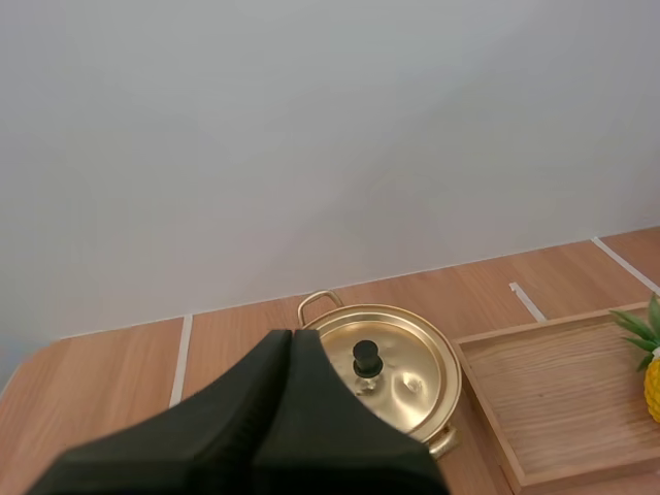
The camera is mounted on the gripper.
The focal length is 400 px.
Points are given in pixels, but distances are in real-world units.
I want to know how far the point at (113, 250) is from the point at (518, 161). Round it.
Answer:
52 centimetres
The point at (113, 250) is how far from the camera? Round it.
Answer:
49 centimetres
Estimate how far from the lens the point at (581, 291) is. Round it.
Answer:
53 centimetres
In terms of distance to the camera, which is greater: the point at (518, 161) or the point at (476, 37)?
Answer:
the point at (518, 161)
